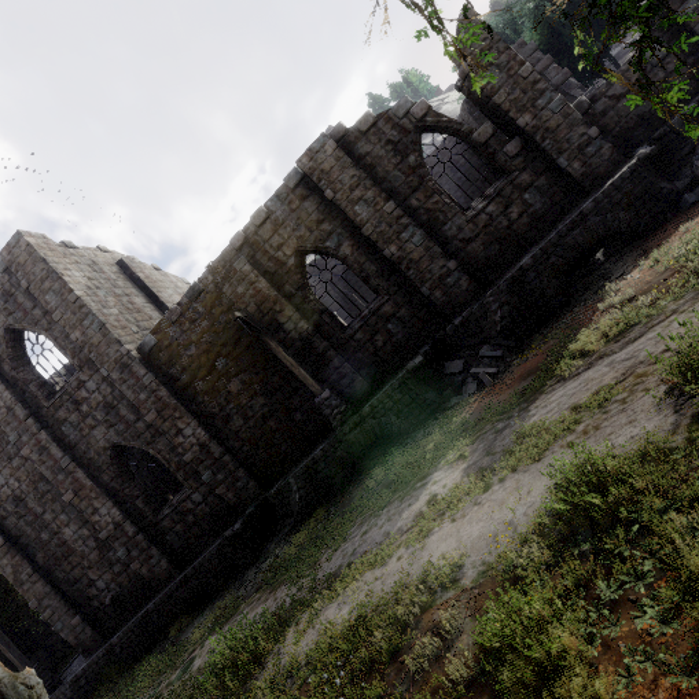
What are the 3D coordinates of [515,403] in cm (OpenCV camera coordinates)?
(330, 106, 908)

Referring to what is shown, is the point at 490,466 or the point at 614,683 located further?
the point at 490,466

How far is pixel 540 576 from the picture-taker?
16.7 feet

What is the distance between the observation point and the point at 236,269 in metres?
14.4

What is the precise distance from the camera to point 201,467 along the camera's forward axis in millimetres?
15436

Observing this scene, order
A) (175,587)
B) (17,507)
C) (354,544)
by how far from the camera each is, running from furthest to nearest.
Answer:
(17,507), (175,587), (354,544)

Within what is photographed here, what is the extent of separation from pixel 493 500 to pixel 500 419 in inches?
96.5

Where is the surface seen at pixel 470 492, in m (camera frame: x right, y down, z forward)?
(2.01, 2.39, 7.60)

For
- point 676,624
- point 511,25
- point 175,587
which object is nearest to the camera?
point 676,624

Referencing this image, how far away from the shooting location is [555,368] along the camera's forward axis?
9270 millimetres

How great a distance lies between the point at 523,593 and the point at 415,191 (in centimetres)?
1173

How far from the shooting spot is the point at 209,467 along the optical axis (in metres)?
15.4

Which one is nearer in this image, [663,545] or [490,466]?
[663,545]

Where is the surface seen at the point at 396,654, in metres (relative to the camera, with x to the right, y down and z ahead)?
(0.58, 3.92, 5.79)

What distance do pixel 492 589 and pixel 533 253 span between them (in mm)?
9104

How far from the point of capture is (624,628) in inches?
158

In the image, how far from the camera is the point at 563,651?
4.10 metres

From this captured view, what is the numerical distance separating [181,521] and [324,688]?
11.6 m

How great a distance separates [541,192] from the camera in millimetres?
13678

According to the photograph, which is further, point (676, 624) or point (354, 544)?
point (354, 544)

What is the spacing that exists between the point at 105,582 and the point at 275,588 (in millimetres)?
10605

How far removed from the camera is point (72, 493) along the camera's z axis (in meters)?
15.9

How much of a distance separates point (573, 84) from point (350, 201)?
12877 millimetres
